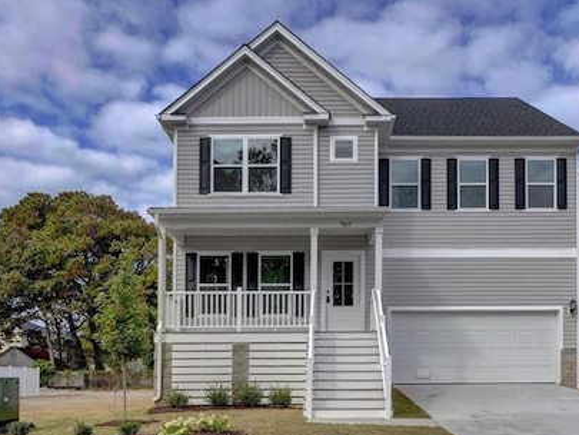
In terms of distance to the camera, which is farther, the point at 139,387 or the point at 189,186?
the point at 139,387

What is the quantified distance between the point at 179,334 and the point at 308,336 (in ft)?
9.69

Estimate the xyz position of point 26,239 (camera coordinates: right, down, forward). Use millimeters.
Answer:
(-14950, 1272, 46587)

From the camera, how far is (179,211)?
17840mm

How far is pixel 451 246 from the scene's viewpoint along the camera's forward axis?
21.2 metres

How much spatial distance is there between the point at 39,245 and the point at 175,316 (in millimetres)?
28183

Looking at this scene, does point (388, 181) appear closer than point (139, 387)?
Yes

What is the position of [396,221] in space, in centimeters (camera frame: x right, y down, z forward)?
(288, 9, 2140)

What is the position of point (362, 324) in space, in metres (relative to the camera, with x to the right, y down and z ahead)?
(1.85, 2.71, 20.25)

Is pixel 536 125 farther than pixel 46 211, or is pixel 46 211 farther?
pixel 46 211

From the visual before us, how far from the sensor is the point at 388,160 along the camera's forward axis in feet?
71.1

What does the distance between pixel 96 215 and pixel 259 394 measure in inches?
1238

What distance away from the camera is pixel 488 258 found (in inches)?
829

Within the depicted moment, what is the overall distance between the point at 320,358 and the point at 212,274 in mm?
4766

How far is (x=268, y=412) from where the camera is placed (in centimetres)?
1593

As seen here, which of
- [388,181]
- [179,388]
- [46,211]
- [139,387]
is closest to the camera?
[179,388]

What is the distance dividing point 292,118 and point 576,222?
8002mm

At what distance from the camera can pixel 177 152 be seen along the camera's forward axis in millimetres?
20131

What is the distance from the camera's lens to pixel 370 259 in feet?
67.4

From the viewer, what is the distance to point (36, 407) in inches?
878

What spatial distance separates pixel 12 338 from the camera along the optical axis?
47.6 metres

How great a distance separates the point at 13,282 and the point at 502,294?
30.0 m

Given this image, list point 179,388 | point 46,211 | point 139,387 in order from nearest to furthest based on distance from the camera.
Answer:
point 179,388 → point 139,387 → point 46,211
